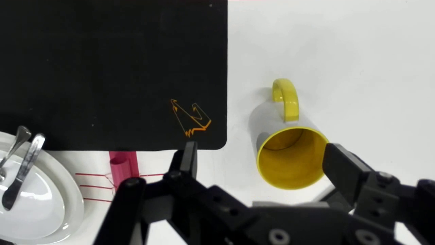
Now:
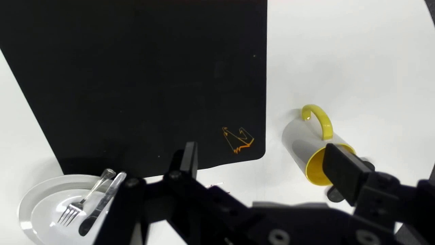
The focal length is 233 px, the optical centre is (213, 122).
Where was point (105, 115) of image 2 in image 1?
[29, 63]
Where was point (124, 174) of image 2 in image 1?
[43, 137]
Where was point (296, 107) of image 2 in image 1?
[266, 85]
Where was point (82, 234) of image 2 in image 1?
[7, 208]
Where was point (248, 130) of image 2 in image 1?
[204, 108]
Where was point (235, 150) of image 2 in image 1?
[187, 133]
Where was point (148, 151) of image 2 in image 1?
[80, 117]
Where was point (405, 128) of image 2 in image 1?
[419, 138]
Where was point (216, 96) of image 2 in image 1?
[162, 56]
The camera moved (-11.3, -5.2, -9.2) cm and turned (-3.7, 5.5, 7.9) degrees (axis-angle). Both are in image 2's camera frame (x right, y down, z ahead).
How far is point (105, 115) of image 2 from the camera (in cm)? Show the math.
Match in image 1: (29, 63)
Lens distortion: small
Without the rotation = (29, 63) rotated by (3.7, -5.5, -7.9) degrees = (-22, 71)
Disparity in x = -22 - 105 = -127 px
Pixels from centre = -22 - 213 = -235 px
Depth = (focal length × move right - pixels from centre × move ahead) / disparity = (233 × (-11.3) - (-235) × (-9.2)) / (-127) = (-2632.9 - 2162) / (-127) = -4794.9 / (-127) = 37.8 cm
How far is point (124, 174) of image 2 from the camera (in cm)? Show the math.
Match in image 1: (43, 137)
Lens distortion: small
Without the rotation = (43, 137) rotated by (3.7, -5.5, -7.9) degrees = (10, 149)
Disparity in x = 10 - 124 = -114 px
Pixels from centre = 10 - 213 = -203 px
Depth = (focal length × move right - pixels from centre × move ahead) / disparity = (233 × (-11.3) - (-203) × (-9.2)) / (-114) = (-2632.9 - 1867.6) / (-114) = -4500.5 / (-114) = 39.5 cm
